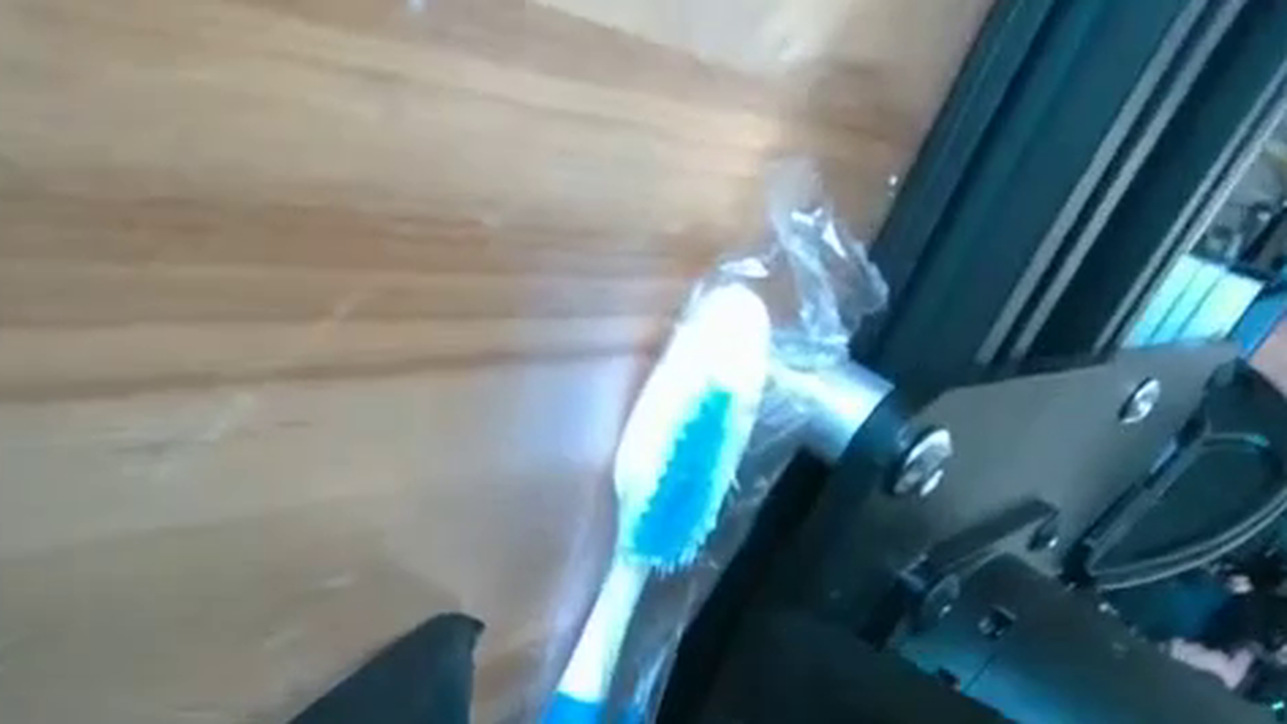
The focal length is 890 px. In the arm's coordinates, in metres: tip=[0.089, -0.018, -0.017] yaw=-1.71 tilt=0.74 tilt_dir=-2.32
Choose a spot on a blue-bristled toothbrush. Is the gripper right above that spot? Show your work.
Blue-bristled toothbrush: at (681, 485)
Spot straight below the gripper: (561, 571)
Offset right in the image ≈ 0.015 m
Offset up in the image ≈ 0.011 m
Image right, in the arm's axes = (cos(yaw), sin(yaw)) = (cos(-1.71), sin(-1.71)) = (-0.139, -0.990)
Image up, in the arm's axes = (-sin(yaw), cos(yaw)) = (0.990, -0.139)
Move = offset right * image right + offset up * image up = 0.015 * (-0.139, -0.990) + 0.011 * (0.990, -0.139) = (0.009, -0.016) m
Goal = tip + move = (0.089, -0.018) + (0.009, -0.016) = (0.098, -0.034) m
Length of the move = sqrt(0.009^2 + (-0.016)^2) = 0.018 m
Lined up (within 0.02 m)? 0.018 < 0.02, so yes
